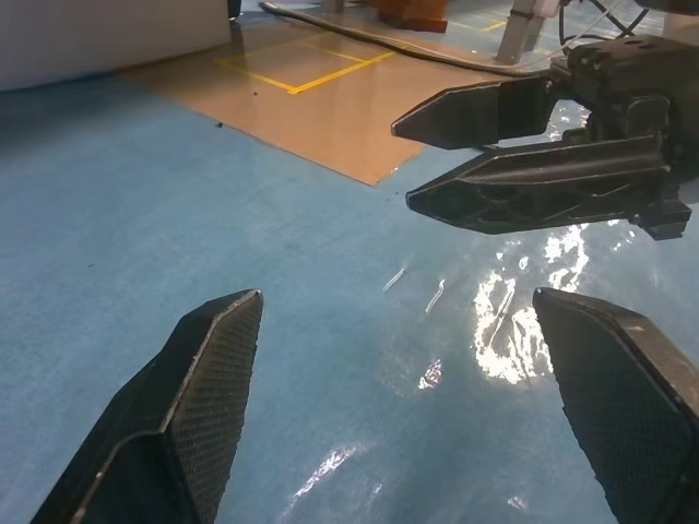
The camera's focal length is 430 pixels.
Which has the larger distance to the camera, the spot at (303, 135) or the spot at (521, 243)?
Probably the spot at (303, 135).

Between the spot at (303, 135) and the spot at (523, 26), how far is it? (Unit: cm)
Somewhere around 41.9 centimetres.

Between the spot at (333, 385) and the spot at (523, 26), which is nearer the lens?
Pretty sure it's the spot at (333, 385).

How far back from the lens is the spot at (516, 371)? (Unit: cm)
Maybe 20.3 centimetres.

